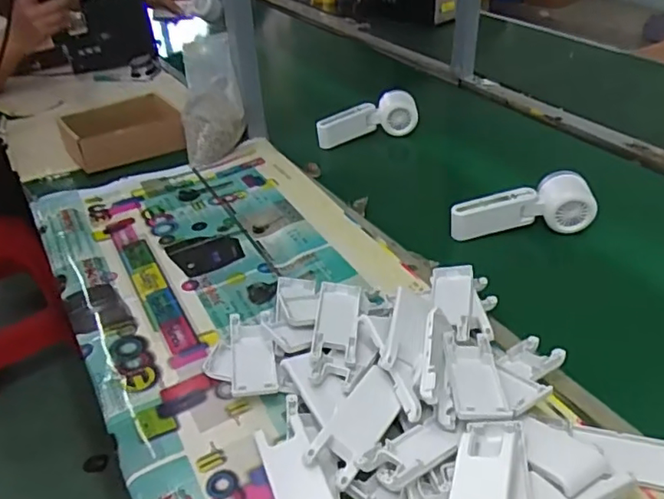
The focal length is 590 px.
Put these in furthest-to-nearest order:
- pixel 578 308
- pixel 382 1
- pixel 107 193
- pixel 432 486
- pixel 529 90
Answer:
pixel 382 1
pixel 529 90
pixel 107 193
pixel 578 308
pixel 432 486

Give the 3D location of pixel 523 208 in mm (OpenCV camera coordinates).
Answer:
(225, -48, 693)

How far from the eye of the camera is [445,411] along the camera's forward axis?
451mm

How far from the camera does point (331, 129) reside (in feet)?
2.94

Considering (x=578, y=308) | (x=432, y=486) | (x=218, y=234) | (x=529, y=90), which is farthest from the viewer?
(x=529, y=90)

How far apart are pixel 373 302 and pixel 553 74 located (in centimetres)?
72.2

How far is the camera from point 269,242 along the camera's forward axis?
705mm

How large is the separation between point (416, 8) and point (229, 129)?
0.71m

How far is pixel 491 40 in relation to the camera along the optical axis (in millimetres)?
1259

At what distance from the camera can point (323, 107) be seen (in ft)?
4.24

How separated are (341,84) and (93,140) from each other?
0.69m

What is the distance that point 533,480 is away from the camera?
0.39 metres

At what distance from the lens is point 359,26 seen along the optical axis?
1.37 meters

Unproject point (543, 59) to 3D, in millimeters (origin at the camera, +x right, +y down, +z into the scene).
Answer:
(411, -369, 1149)

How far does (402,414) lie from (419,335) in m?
0.07

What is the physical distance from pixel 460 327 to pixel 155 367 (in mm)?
279

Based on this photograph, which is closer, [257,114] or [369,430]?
[369,430]

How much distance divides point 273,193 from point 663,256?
469 mm

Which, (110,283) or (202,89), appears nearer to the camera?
(110,283)

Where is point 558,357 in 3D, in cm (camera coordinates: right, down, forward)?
(19.3, 9.2, 50.2)

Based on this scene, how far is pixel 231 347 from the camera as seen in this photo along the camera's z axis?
545mm

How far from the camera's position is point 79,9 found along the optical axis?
3.914 feet

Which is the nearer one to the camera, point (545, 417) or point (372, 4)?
point (545, 417)
